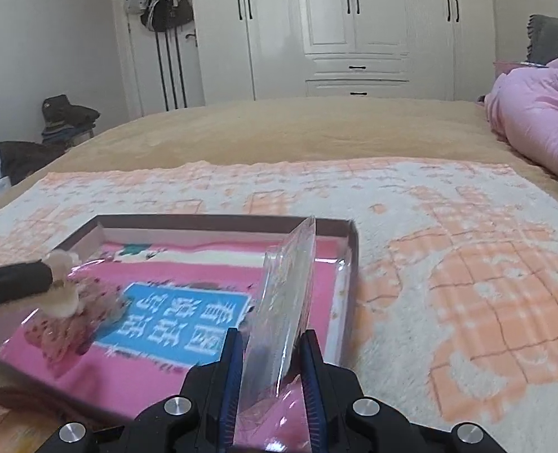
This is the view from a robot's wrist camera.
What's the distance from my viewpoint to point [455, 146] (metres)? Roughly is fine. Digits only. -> 0.72
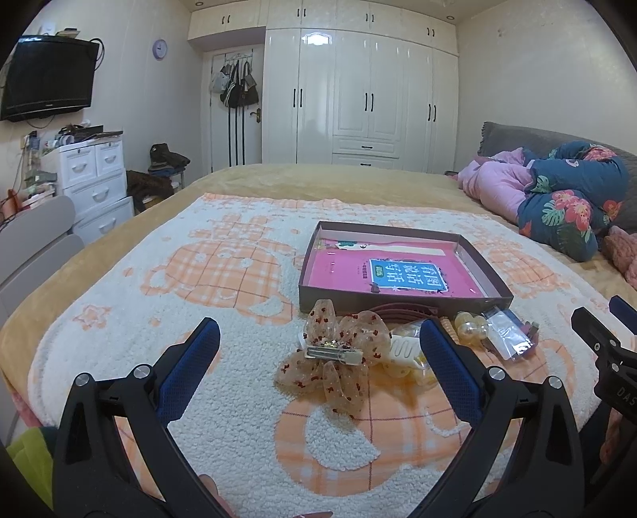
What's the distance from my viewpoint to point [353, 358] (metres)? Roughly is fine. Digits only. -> 0.17
